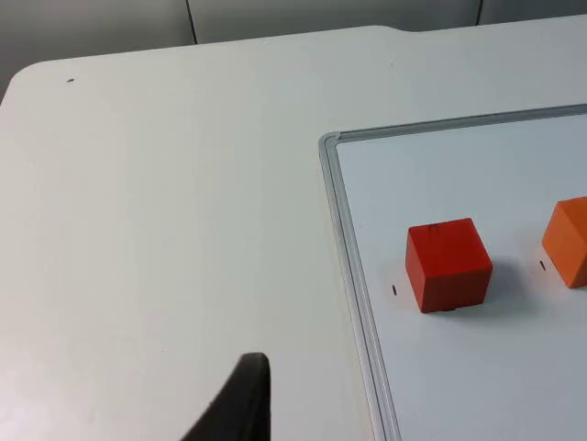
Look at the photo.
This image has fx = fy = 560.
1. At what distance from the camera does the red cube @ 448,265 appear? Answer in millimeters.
410
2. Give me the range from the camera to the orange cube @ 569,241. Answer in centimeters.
44.2
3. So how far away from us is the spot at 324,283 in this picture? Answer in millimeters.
478
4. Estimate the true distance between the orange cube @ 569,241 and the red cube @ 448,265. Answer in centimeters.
10.7
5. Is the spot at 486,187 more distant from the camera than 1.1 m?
No
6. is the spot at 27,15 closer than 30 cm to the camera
No
